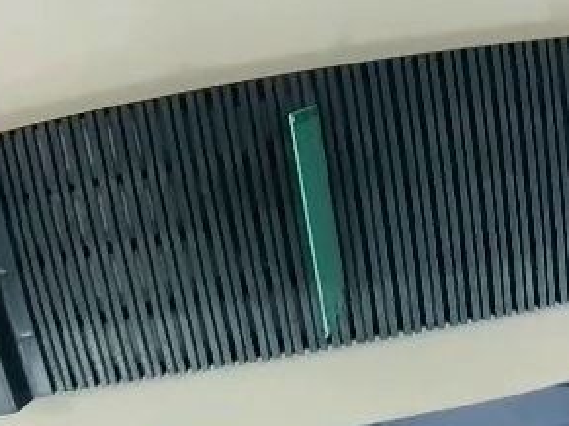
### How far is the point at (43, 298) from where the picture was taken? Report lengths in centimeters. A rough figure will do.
Its depth is about 44 centimeters.

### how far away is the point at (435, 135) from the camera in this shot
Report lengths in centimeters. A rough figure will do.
Estimated at 43 centimeters.

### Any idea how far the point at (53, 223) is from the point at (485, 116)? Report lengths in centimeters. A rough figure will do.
Just about 28 centimeters.

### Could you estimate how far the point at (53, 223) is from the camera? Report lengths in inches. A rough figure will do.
It's roughly 17 inches from the lens.

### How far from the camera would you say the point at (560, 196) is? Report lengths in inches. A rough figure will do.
Depth: 17 inches.

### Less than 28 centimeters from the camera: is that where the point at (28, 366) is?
Nope.

